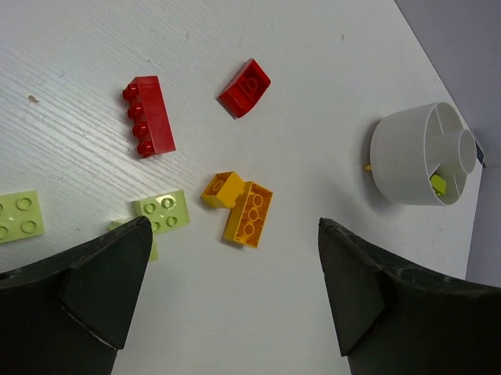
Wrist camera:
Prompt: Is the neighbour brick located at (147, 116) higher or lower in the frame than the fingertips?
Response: higher

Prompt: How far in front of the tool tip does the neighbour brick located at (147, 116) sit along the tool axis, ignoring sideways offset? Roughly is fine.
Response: ~12 cm

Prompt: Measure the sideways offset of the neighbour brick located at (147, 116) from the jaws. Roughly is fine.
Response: left by 7 cm

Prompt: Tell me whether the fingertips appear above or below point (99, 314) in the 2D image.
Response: above

